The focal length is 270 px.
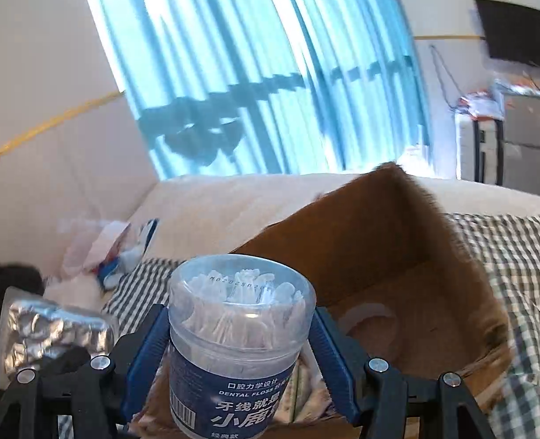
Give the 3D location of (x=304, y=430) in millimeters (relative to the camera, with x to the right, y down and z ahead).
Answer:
(22, 109, 110)

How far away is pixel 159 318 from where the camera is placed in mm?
100

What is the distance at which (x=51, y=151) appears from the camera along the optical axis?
700mm

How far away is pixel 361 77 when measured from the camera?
1877 millimetres

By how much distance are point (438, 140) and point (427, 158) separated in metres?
0.17

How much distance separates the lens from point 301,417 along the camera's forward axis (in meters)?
0.20

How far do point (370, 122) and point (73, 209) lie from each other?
83.59 inches

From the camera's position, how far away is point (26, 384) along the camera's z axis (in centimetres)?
4.6

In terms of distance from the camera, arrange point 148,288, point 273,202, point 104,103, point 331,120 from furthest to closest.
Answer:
point 331,120
point 104,103
point 273,202
point 148,288

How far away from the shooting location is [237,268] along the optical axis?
0.366ft

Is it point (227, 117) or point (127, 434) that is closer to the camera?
point (127, 434)

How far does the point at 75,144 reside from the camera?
2.533 feet

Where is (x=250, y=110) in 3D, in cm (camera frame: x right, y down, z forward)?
(-10.2, -64.0, 150.6)

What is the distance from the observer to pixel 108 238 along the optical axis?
696 mm

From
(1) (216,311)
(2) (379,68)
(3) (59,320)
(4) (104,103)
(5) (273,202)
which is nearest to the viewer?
(1) (216,311)

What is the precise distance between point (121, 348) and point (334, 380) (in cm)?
7.6

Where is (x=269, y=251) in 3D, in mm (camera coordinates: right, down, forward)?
(0, 39, 334)

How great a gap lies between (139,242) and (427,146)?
2.00m

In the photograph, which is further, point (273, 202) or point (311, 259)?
point (273, 202)

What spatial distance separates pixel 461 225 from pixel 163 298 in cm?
56.3

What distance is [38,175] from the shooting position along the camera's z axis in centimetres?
66.7

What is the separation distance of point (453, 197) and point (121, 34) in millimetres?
1327
